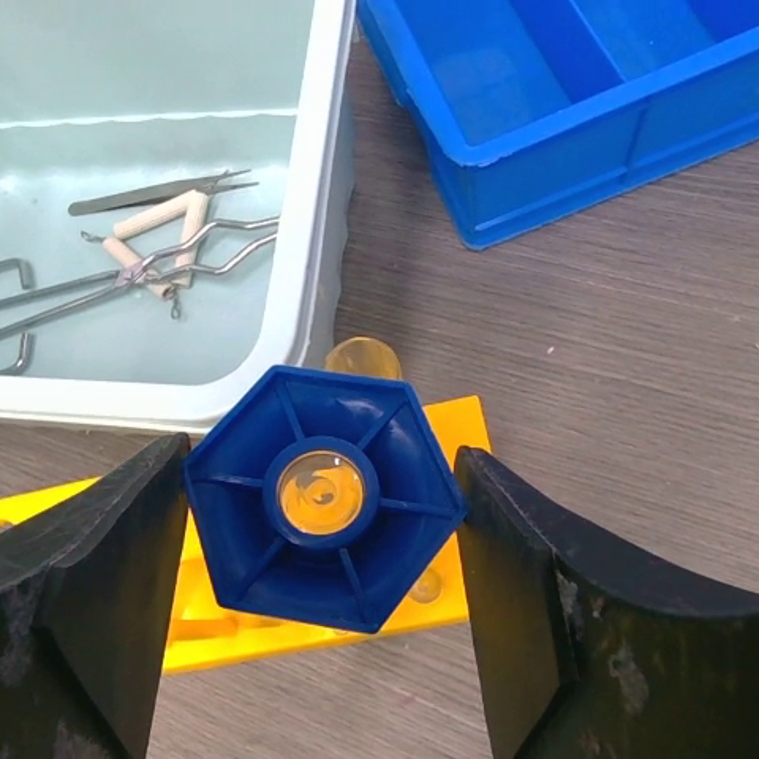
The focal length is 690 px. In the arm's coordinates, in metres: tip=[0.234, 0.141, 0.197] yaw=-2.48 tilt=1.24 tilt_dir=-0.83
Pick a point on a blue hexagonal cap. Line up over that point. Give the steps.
Blue hexagonal cap: at (328, 506)
Where the gripper would land: (320, 458)
Gap right in the picture ≈ 0.008 m
Gap up in the picture ≈ -0.015 m
Picture right, in the arm's axes = (cos(yaw), sin(yaw)) = (cos(-2.48), sin(-2.48)) = (-0.789, -0.614)
Picture up, in the arm's axes = (-sin(yaw), cos(yaw)) = (0.614, -0.789)
Move = gap right × picture right + gap up × picture up = 0.008 × (-0.789, -0.614) + (-0.015) × (0.614, -0.789) = (-0.016, 0.007) m
Goal = tip + move = (0.234, 0.141) + (-0.016, 0.007) = (0.218, 0.148) m
Distance to move = √((-0.016)² + 0.007²) = 0.017 m
Lined up already (within 0.02 m)? 0.017 < 0.02, so yes
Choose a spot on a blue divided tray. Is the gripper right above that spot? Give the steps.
Blue divided tray: at (751, 59)
Where the gripper would land: (320, 458)
Gap right in the picture ≈ 0.154 m
Gap up in the picture ≈ 0.185 m
Picture right, in the arm's axes = (cos(yaw), sin(yaw)) = (cos(-2.48), sin(-2.48)) = (-0.789, -0.614)
Picture up, in the arm's axes = (-sin(yaw), cos(yaw)) = (0.614, -0.789)
Move = gap right × picture right + gap up × picture up = 0.154 × (-0.789, -0.614) + 0.185 × (0.614, -0.789) = (-0.008, -0.241) m
Goal = tip + move = (0.234, 0.141) + (-0.008, -0.241) = (0.226, -0.100) m
Distance to move = √((-0.008)² + (-0.241)²) = 0.241 m
Lined up (within 0.02 m)? 0.241 ≥ 0.02, so no
